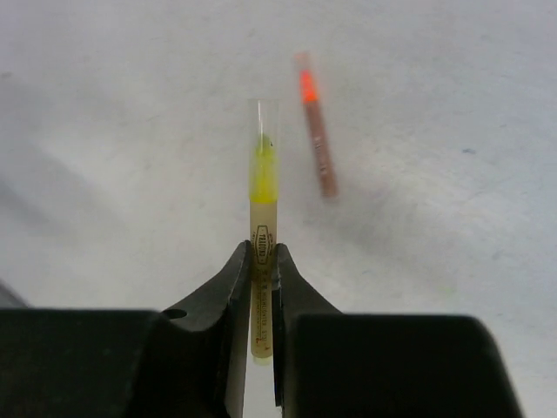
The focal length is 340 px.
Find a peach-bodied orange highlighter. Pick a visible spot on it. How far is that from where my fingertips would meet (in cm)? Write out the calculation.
Where the fingertips would meet: pixel (264, 252), depth ≈ 14.9 cm
Peach-bodied orange highlighter: pixel (308, 86), depth ≈ 26.9 cm
Forward = object depth − fingertip depth = 26.9 − 14.9 = 12.0 cm
Right of the fingertips ≈ 3.0 cm
Down from the fingertips ≈ -11.7 cm
Total distance = √(forward² + right² + down²) = √(12.0² + 3.0² + (-11.7)²) = 17.0 cm
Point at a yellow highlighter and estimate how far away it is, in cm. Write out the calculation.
Location: (258, 230)
Opposite edges: (251, 231), (276, 231)
Apparent span = 276 − 251 = 25 px
Physical span ≈ 1.0 cm
Depth = focal length × physical span / apparent span = 340 × 1.0 / 25 = 13.6 cm
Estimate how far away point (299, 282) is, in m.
0.101
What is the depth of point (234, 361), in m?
0.090
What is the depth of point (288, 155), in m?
0.280
